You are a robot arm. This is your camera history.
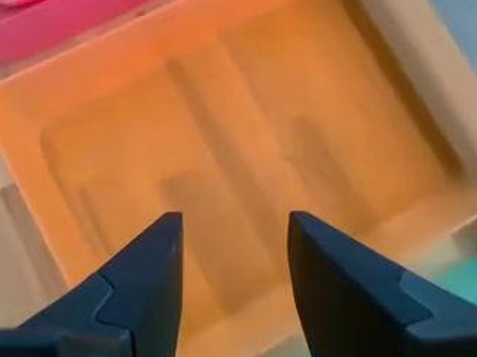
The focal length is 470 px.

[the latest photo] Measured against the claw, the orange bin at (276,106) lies right.
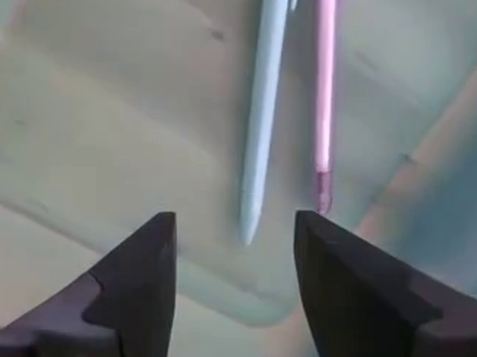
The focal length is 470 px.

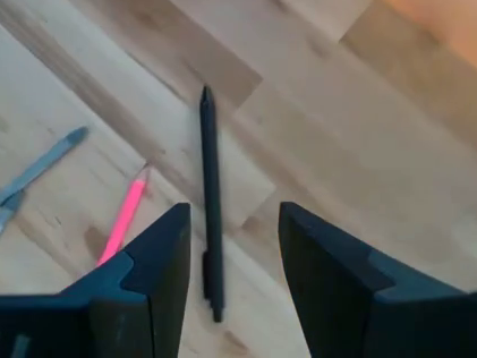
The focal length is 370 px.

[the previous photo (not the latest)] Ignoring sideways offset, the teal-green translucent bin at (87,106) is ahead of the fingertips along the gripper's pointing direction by 80 millimeters.
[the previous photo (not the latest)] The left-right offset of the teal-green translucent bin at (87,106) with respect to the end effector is 53 millimeters to the left.
